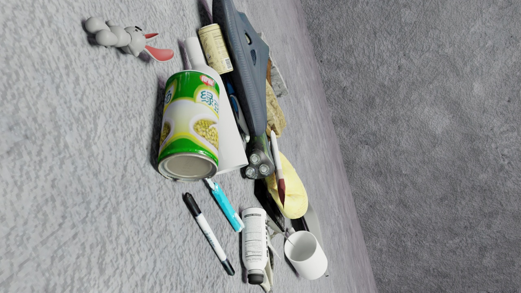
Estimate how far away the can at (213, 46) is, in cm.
62.6
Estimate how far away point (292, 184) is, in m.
0.763
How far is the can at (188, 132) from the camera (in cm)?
44.1
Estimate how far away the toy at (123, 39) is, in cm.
39.7
